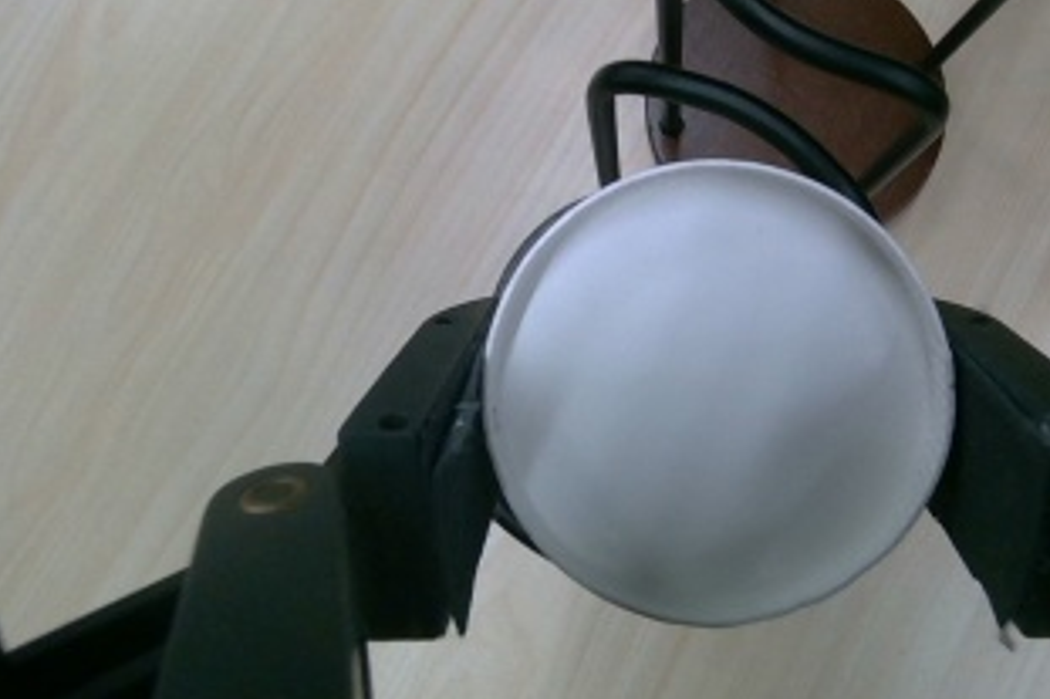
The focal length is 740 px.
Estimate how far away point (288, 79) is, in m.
0.271
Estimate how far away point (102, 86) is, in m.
0.270
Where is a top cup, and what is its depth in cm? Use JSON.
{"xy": [717, 406], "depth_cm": 8.4}
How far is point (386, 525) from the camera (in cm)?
7.0
